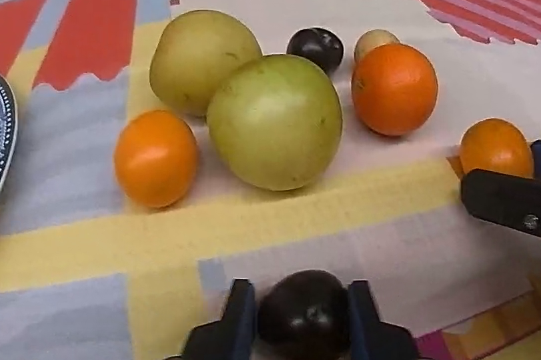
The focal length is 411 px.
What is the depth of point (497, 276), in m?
0.139
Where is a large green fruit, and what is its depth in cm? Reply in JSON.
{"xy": [275, 123], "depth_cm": 12.9}
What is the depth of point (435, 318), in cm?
12.8
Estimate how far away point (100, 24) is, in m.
0.241
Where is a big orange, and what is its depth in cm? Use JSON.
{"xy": [395, 89], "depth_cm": 15.7}
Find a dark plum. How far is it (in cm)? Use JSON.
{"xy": [305, 319], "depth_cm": 10.6}
